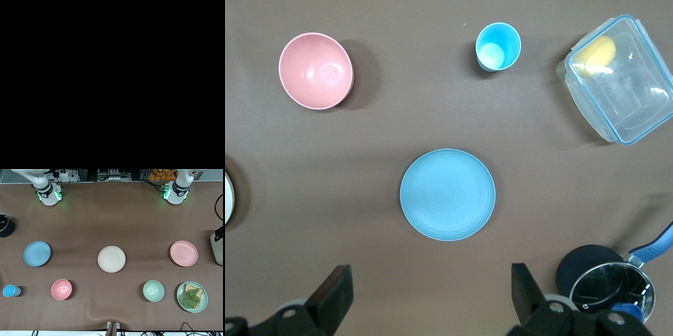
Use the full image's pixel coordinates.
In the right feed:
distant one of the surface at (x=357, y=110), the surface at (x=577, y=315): the surface at (x=357, y=110)
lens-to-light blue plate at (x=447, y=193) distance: 23.2 inches
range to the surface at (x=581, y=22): 20.8 inches
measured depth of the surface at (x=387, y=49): 21.3 inches
